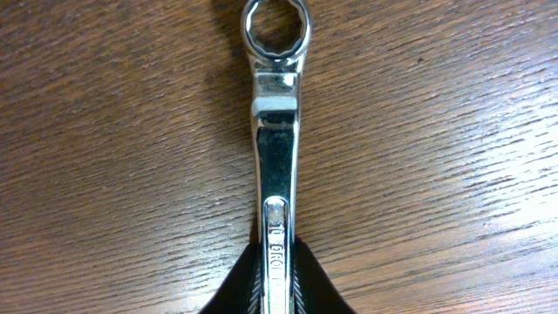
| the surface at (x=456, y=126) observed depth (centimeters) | 8 |
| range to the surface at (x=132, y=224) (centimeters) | 10 |
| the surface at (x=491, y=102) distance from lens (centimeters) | 8 |
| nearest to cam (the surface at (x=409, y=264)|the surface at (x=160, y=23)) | surface at (x=160, y=23) |
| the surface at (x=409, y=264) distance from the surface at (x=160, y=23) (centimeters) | 11 |
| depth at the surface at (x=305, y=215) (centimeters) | 9 |
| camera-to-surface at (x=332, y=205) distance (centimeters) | 9 |
